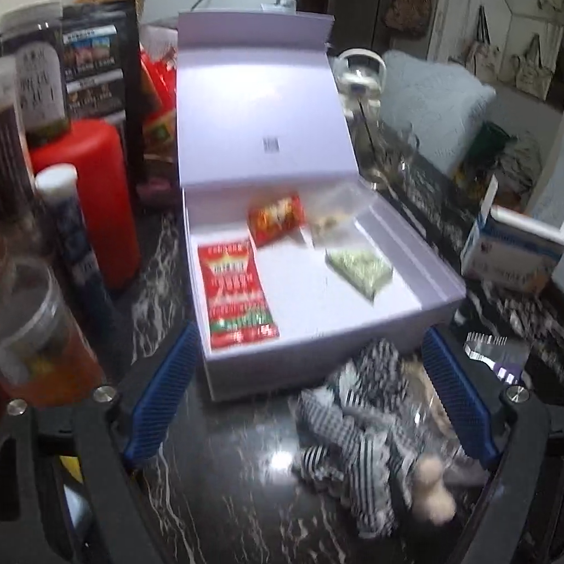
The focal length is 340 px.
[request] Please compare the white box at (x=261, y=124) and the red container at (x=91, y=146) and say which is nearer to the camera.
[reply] The red container is nearer the lens.
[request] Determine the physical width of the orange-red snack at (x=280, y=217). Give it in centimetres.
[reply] About 3.8 centimetres across.
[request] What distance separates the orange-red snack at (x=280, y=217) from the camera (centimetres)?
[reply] The orange-red snack at (x=280, y=217) sits about 37.3 centimetres away.
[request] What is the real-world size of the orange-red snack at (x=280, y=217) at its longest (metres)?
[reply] My estimate is 0.065 metres.
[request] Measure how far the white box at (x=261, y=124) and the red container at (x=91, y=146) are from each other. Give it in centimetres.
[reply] I'd say 22.2 centimetres.
